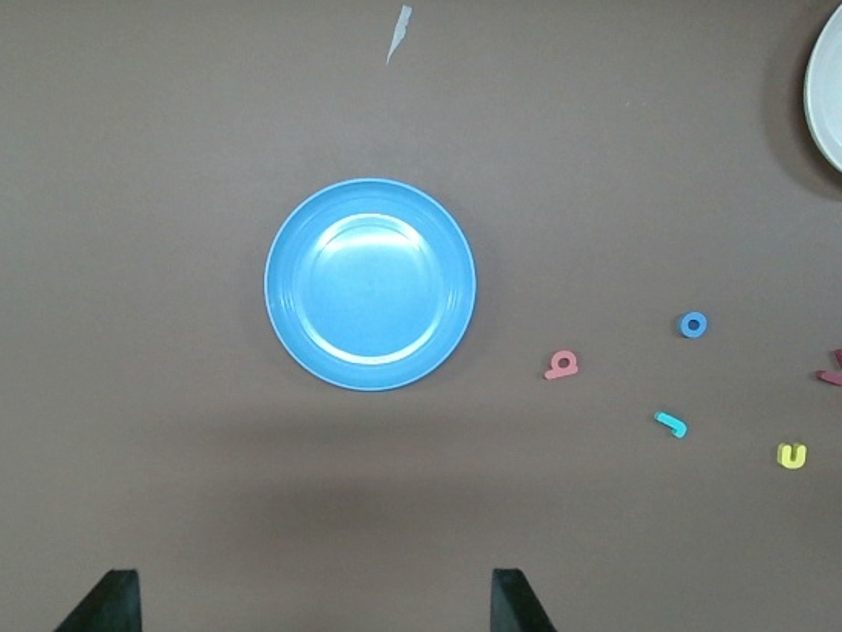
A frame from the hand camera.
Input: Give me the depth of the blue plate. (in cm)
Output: 57.4 centimeters.
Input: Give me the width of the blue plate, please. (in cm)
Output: 19.7 centimeters.
